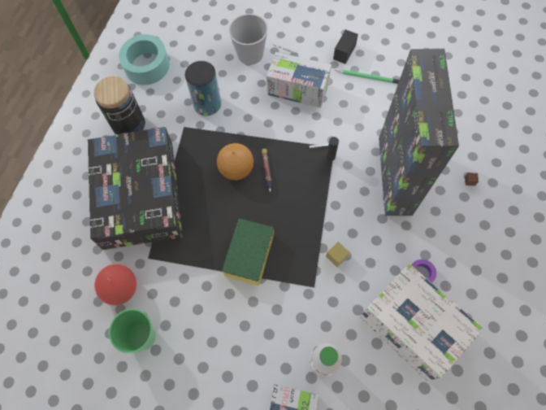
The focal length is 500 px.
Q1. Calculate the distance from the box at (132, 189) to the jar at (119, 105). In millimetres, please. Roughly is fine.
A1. About 176 millimetres apart.

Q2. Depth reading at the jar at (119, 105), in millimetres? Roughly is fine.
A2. Its depth is about 1018 millimetres.

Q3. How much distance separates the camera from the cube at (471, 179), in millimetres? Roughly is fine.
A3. I'd say 1062 millimetres.

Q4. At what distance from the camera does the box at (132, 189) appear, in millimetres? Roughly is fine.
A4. Somewhere near 1002 millimetres.

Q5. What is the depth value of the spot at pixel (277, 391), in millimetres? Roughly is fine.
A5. The spot at pixel (277, 391) sits about 903 millimetres away.

